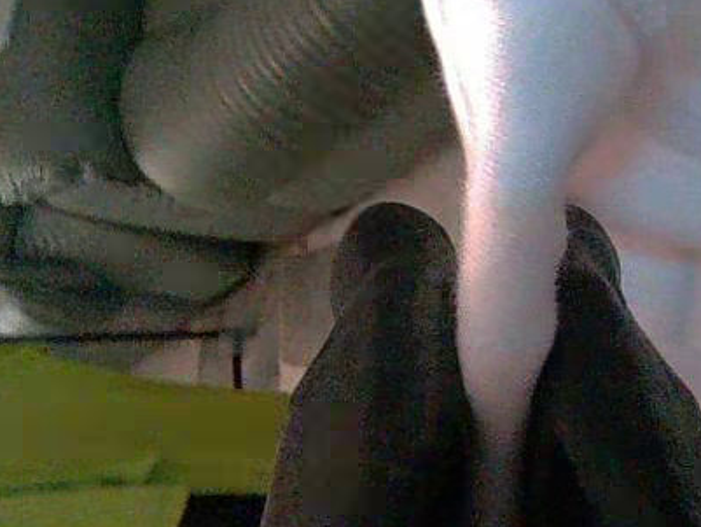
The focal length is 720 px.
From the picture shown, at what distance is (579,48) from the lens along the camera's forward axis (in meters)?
0.059

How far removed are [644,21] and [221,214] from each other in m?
0.994

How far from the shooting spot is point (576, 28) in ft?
0.194

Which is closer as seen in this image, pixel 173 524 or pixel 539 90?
pixel 539 90

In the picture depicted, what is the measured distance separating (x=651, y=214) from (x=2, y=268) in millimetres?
1185

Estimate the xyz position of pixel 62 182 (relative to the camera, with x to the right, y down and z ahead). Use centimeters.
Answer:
(-37.5, -10.7, 95.8)

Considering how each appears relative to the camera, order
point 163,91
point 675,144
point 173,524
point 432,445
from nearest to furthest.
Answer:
point 432,445 → point 675,144 → point 173,524 → point 163,91

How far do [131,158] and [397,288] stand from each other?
94.8 centimetres

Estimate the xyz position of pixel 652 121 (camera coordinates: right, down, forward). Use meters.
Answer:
(0.037, -0.017, 0.083)

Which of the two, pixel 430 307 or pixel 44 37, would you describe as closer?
pixel 430 307

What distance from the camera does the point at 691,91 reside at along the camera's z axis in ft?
0.272

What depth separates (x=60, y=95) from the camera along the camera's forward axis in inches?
37.49

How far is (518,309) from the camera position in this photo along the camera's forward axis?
0.061 meters

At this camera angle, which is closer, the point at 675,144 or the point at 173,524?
the point at 675,144

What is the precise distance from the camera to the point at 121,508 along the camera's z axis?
2.075 ft

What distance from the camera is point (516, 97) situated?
5.9 cm

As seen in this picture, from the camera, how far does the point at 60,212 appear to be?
1.043 meters

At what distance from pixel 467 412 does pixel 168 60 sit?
3.075 ft

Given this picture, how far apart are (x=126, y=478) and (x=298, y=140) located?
1.401ft

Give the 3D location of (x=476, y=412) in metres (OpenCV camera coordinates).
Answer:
(0.011, 0.013, 0.062)

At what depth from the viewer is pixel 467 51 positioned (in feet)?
0.203

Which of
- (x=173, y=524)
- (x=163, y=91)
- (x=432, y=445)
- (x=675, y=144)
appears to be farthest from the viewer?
(x=163, y=91)
